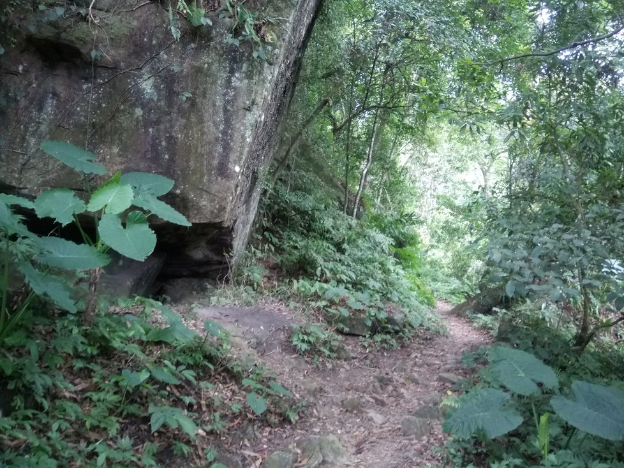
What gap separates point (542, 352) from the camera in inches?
205

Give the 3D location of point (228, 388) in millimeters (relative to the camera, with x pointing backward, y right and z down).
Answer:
(-4074, -724, 1336)

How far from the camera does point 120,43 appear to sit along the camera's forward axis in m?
5.09

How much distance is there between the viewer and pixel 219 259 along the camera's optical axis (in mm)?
6115

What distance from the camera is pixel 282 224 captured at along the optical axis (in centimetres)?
826

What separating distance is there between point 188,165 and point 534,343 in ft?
14.8

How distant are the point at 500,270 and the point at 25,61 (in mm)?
5902

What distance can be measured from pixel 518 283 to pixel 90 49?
5023 mm

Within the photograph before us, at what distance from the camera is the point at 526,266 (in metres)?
4.68

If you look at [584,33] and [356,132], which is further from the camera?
[356,132]

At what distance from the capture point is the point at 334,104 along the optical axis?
9.62 m

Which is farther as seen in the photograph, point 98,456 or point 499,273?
point 499,273

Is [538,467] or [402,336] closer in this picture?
[538,467]

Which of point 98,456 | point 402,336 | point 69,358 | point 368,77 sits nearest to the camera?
point 98,456

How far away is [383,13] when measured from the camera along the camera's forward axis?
8.72m

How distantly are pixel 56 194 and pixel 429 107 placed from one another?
6.55 metres

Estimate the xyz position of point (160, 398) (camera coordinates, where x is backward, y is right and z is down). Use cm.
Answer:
(-349, -112, 121)

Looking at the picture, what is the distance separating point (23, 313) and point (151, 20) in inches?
140

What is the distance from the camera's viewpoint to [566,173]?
569 cm

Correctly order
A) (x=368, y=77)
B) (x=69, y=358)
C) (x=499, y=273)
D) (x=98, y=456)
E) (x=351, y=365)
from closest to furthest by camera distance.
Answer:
(x=98, y=456) → (x=69, y=358) → (x=499, y=273) → (x=351, y=365) → (x=368, y=77)

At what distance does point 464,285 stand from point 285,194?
8.51 meters

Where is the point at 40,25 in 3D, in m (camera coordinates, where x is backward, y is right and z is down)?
(-4.82, -2.78, -2.13)

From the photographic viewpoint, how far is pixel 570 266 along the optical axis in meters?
4.64
